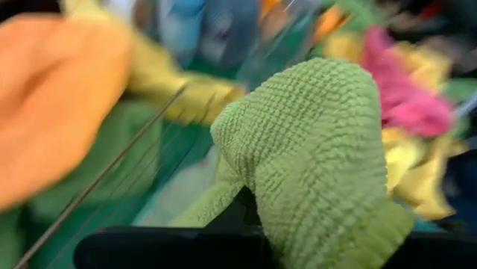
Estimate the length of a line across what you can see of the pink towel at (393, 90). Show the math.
Actual size ≈ 20.4 cm
Opposite edges: (362, 55), (434, 135)
Apparent size = √((434 − 362)² + (135 − 55)²) = 108 px
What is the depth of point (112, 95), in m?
0.26
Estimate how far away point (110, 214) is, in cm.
31.4
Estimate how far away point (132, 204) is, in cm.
32.5
